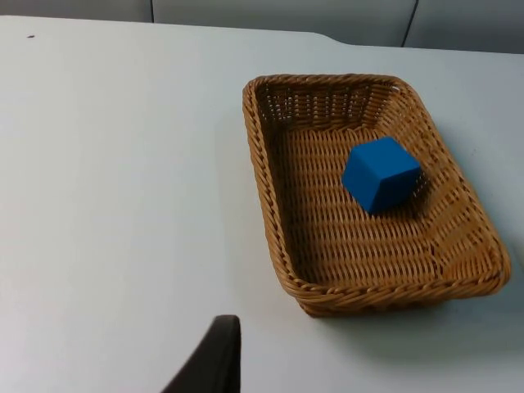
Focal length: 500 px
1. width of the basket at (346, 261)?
approximately 0.198 meters
